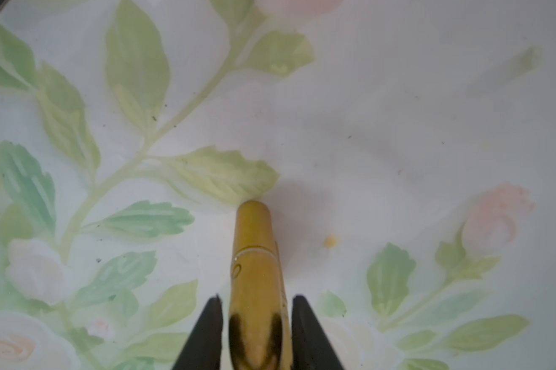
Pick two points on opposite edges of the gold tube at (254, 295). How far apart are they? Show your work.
Real size ≈ 1.9 cm
Edges: (230, 297), (284, 293)
Size in pixels = √((284 − 230)² + (297 − 293)²) = 54 px
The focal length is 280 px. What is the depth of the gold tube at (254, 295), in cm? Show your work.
Depth = focal length × real size ÷ size in pixels = 280 × 1.9 ÷ 54 = 9.9 cm
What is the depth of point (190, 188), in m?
0.14
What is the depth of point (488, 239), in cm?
15.6
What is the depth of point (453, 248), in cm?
15.7
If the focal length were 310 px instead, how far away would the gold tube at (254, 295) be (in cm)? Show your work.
Depth = focal length × real size ÷ size in pixels = 310 × 1.9 ÷ 54 = 10.9 cm
